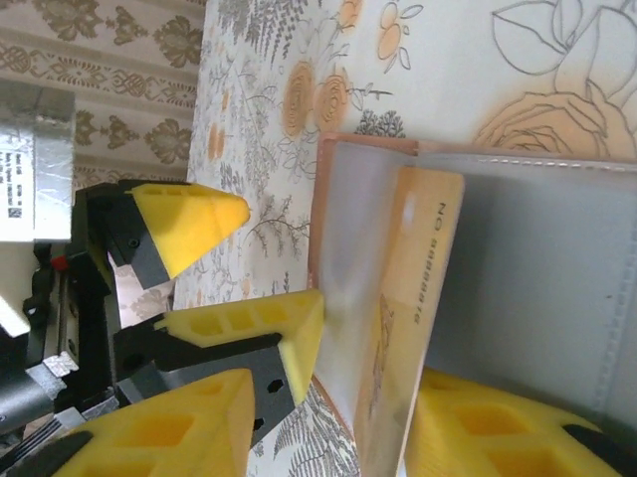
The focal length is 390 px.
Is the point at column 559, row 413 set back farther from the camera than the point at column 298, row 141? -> No
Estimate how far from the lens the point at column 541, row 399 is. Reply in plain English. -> The camera's distance to the point at column 541, row 399 comes out to 8.0 cm.
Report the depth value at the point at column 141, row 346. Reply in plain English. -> The z-distance from the camera to the point at column 141, row 346 is 11.5 cm.
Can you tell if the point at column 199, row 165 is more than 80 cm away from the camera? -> No
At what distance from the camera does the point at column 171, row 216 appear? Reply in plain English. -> The camera's distance to the point at column 171, row 216 comes out to 21.3 cm.
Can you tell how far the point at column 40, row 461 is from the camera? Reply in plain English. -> The distance between the lens and the point at column 40, row 461 is 5.7 cm.
